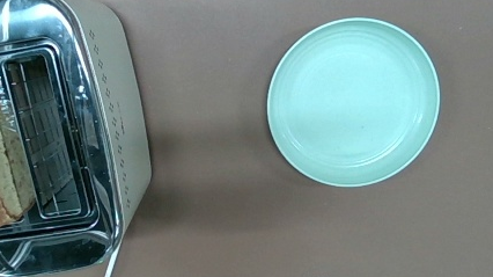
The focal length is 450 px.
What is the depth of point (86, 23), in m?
0.38
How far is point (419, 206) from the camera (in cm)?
56.4
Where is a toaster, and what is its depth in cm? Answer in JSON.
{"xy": [48, 55], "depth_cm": 35.9}
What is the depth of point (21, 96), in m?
0.38
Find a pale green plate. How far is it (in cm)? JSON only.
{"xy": [354, 93], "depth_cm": 53.3}
